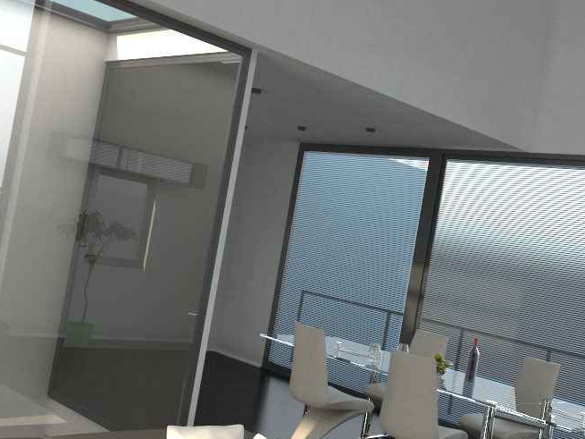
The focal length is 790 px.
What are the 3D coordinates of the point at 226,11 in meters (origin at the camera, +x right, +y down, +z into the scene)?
(-0.39, -1.24, 4.70)

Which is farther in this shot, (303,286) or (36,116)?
(303,286)

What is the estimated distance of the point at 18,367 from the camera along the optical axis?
164 inches

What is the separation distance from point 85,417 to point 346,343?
114 inches

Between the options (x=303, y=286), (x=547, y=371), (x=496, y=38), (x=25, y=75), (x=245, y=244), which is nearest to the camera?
(x=25, y=75)

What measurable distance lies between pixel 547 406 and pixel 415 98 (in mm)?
2412

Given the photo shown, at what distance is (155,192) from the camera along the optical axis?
466 cm

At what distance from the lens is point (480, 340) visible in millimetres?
7355

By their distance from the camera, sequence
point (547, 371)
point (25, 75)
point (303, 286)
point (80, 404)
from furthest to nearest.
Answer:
1. point (303, 286)
2. point (547, 371)
3. point (80, 404)
4. point (25, 75)

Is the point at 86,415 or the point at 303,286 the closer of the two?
the point at 86,415

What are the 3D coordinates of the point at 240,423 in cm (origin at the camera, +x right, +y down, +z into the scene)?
(-42, 166, 646)

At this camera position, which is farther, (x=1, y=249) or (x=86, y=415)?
(x=86, y=415)

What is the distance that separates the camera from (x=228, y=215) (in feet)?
16.6

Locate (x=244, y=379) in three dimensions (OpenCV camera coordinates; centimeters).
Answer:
(-51, 169, 840)

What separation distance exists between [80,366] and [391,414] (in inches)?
78.8

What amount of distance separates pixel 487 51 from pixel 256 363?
4.64 m

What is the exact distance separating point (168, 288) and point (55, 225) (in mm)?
851

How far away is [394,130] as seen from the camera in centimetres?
737

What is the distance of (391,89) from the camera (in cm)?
583

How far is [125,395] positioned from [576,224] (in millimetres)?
4199

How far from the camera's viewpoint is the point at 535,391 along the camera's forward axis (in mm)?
5978

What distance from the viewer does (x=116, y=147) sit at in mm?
4447

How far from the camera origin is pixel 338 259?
8763 millimetres
